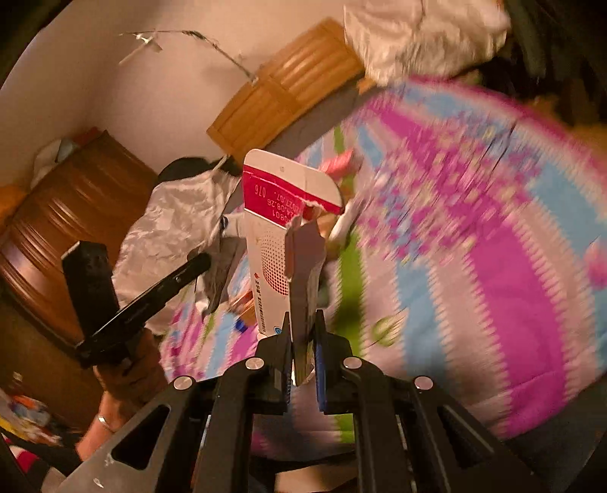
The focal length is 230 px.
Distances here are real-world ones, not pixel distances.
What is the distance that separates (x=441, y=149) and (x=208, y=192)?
1.723 m

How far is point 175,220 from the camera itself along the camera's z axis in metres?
1.672

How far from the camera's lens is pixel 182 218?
169.9cm

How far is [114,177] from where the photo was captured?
70.23 inches

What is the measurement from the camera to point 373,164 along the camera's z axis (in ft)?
1.586

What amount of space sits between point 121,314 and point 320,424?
0.236m

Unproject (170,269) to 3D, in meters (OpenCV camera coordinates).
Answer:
(-0.925, 0.072, 1.446)

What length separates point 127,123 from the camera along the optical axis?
174.0 centimetres

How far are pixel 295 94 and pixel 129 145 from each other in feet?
6.756

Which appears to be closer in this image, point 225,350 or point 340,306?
point 340,306

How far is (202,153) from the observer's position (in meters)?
2.035

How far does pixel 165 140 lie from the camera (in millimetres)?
1943

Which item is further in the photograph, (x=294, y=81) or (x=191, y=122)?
(x=191, y=122)

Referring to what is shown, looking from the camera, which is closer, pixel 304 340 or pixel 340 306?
pixel 304 340

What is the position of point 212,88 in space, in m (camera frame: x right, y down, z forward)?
(-0.801, -1.509, 1.549)

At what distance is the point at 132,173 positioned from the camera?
1970mm

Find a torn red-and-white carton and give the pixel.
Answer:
(280, 227)

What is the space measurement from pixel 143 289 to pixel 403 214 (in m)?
1.583
